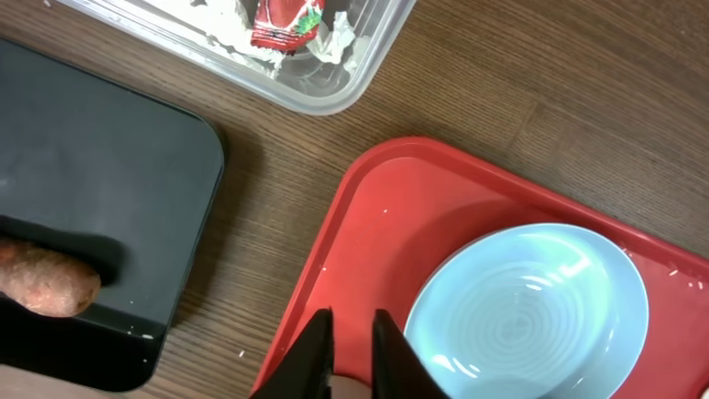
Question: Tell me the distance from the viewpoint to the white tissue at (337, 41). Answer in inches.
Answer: 8.2 inches, roughly.

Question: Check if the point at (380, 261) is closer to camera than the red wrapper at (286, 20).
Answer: No.

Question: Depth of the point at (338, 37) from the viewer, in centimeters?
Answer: It's about 20.9 centimeters away.

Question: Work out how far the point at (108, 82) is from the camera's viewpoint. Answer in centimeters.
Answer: Close to 21.1 centimeters.

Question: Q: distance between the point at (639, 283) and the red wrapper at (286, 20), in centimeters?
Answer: Just about 29.1 centimeters.

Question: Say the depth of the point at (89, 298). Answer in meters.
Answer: 0.222 meters, roughly.

